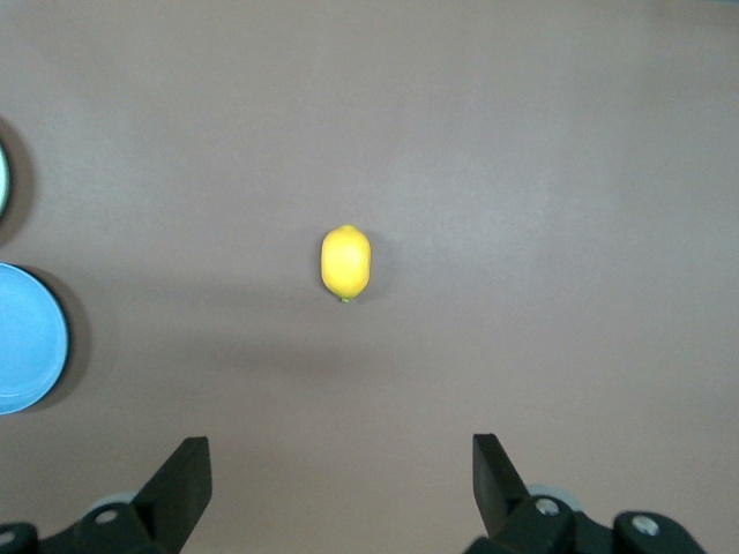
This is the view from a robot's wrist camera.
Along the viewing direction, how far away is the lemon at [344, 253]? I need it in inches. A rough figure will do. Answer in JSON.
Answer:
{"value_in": 20}
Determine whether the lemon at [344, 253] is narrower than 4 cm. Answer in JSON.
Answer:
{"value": false}
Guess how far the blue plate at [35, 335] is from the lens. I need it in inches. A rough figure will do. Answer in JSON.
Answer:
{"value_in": 23}
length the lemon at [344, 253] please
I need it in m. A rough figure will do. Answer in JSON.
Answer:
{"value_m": 0.09}
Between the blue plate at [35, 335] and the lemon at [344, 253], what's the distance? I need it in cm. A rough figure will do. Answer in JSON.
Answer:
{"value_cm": 43}
